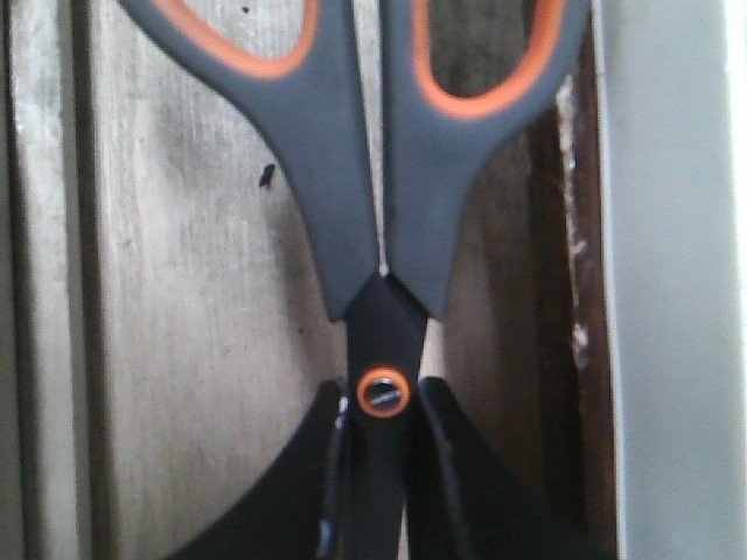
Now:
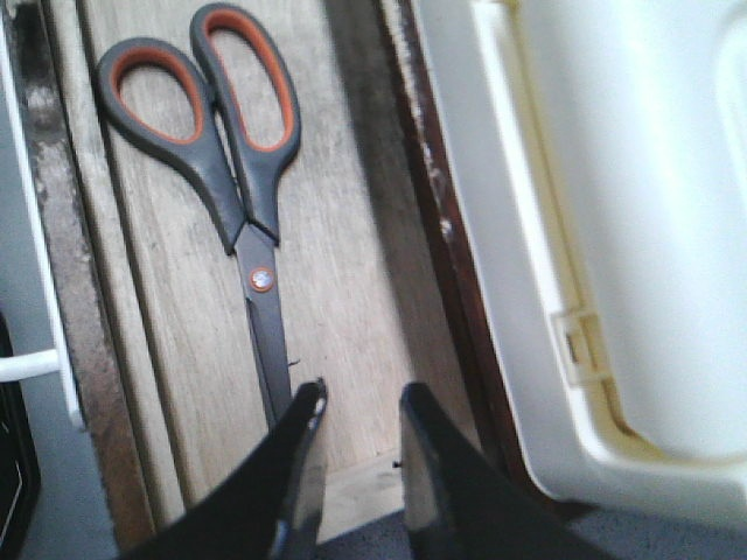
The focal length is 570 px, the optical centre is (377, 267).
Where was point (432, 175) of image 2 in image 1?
[574, 251]
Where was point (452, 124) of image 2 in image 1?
[629, 176]
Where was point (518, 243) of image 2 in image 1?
[724, 422]
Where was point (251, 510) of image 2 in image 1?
on the gripper
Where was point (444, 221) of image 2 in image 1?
[579, 330]
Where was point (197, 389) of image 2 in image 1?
[153, 457]
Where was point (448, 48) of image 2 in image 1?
[660, 48]
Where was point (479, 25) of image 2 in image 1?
[745, 21]
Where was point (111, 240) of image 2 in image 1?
[46, 251]
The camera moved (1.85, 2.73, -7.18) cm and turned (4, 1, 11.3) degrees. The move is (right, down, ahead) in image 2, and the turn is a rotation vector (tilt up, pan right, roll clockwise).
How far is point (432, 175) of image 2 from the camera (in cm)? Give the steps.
Match in image 1: (574, 251)
Lens distortion: small
Without the rotation = (574, 251) rotated by (-4, -1, -11.3) degrees = (560, 253)
Parallax in x = 560 - 432 = 128 px
Pixels from centre = 560 - 377 = 183 px
Depth = (focal length * move right - pixels from centre * move ahead) / parallax = (570 * 1.85 - 183 * (-7.18)) / 128 = (1054.5 - (-1313.94)) / 128 = 2368.44 / 128 = 18.5 cm
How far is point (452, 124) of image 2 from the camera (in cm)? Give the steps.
Match in image 1: (629, 176)
Lens distortion: small
Without the rotation = (629, 176) rotated by (-4, -1, -11.3) degrees = (596, 171)
Parallax in x = 596 - 452 = 144 px
Pixels from centre = 596 - 377 = 219 px
Depth = (focal length * move right - pixels from centre * move ahead) / parallax = (570 * 1.85 - 219 * (-7.18)) / 144 = (1054.5 - (-1572.42)) / 144 = 2626.92 / 144 = 18.2 cm
